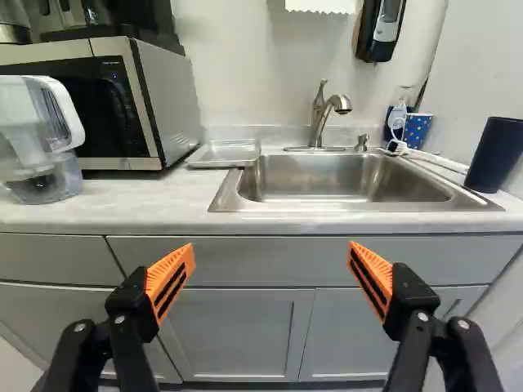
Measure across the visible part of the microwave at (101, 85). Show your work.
True span: about 30.3 cm
Opposite edges: (101, 37), (101, 169)
Span in pixels = 169 - 37 = 132 px
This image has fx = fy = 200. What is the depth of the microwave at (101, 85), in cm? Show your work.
Depth = focal length * true span / span in pixels = 200 * 30.3 / 132 = 45.9 cm
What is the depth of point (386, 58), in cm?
67.4
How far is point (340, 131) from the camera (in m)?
0.860
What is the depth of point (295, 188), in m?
0.827
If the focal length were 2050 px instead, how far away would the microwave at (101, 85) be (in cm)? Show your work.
Depth = focal length * true span / span in pixels = 2050 * 30.3 / 132 = 470.6 cm
